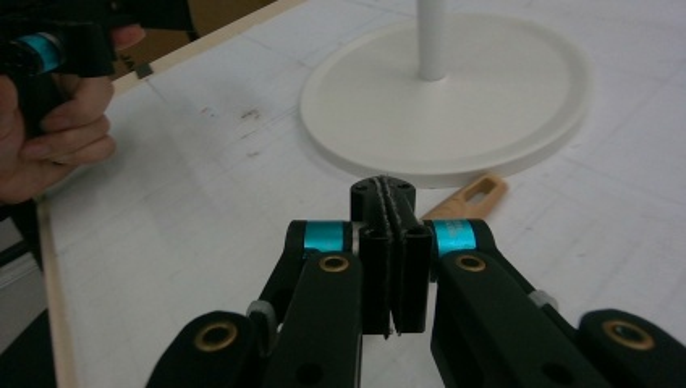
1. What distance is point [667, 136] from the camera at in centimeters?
19.7 centimeters
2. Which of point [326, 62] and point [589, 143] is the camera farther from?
Point [326, 62]
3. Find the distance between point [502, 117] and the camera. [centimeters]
21.8 centimeters
